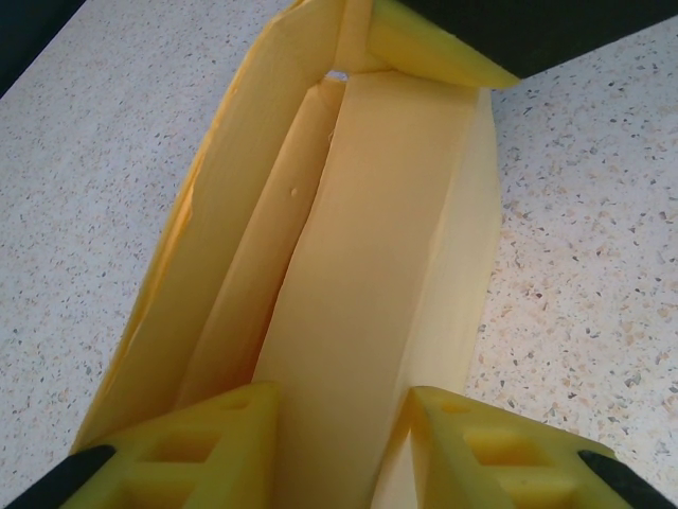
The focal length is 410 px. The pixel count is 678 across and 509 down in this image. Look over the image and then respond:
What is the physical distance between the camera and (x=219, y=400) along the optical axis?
8.0 centimetres

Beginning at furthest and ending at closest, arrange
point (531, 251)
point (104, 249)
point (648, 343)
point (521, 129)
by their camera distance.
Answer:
point (104, 249) > point (521, 129) > point (531, 251) > point (648, 343)

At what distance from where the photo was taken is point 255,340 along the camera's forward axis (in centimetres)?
10.4

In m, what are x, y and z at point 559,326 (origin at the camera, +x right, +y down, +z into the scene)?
(0.090, 0.029, 0.167)

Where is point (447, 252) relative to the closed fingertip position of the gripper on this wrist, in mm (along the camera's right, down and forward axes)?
(25, -34, 8)

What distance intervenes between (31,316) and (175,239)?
279 millimetres

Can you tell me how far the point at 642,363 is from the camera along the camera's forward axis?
0.498ft

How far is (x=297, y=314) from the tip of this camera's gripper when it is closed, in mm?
23

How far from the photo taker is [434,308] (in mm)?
100

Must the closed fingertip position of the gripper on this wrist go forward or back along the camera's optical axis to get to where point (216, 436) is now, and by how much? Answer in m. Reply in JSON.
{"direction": "back", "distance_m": 0.024}

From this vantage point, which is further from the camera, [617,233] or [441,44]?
[617,233]

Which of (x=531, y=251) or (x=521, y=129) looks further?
(x=521, y=129)

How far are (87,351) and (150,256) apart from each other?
70mm

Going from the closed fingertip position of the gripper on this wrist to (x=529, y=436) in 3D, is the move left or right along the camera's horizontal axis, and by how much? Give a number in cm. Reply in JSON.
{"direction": "right", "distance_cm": 3.0}

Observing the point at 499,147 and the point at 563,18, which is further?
the point at 499,147

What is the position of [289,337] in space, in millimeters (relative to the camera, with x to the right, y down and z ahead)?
(-11, 19, 94)

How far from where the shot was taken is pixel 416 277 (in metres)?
0.091

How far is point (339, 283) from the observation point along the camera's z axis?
0.310 feet

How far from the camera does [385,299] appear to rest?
0.091 meters

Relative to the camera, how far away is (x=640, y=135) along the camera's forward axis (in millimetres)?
183

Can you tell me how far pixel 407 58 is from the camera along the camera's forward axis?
9.2cm

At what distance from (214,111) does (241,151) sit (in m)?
0.231

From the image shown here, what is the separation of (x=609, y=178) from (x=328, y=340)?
160mm

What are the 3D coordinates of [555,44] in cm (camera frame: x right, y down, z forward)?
(4.0, -3.8, 7.4)

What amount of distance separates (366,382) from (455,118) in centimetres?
6.4

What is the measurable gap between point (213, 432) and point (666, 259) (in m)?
0.179

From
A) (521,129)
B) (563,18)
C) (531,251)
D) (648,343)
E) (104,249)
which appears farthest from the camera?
(104,249)
